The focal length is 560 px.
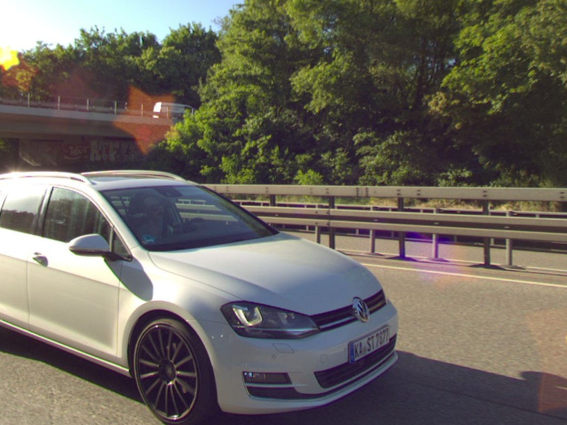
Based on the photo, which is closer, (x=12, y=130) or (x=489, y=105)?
(x=489, y=105)

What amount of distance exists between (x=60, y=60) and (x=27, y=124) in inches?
840

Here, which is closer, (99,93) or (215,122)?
(215,122)

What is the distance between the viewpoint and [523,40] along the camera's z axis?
821 inches

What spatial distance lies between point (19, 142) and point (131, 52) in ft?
59.4

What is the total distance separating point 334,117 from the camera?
114ft

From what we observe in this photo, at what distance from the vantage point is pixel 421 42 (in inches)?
1039

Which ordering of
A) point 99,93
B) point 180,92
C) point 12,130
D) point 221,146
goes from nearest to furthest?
point 221,146, point 12,130, point 99,93, point 180,92

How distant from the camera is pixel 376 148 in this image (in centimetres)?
3130

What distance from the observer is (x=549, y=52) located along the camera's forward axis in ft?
70.1

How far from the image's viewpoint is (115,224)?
5687 millimetres

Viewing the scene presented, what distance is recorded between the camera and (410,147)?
1110 inches

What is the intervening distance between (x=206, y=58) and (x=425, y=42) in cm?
4286

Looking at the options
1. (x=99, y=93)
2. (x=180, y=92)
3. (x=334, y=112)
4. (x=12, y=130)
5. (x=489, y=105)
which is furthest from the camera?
(x=180, y=92)

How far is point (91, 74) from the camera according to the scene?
190 ft

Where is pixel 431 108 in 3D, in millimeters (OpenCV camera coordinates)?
(6809, -4756, 27070)

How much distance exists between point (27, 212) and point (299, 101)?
30.7 meters

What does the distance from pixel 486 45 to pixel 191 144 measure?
19.2m

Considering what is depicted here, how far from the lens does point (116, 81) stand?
2354 inches

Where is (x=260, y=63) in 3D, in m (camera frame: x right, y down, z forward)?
(-1.44, -8.79, 33.57)

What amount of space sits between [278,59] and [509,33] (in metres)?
13.5

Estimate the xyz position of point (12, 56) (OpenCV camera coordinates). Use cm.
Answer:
(-2828, -1568, 5491)

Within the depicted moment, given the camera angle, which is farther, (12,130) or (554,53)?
(12,130)
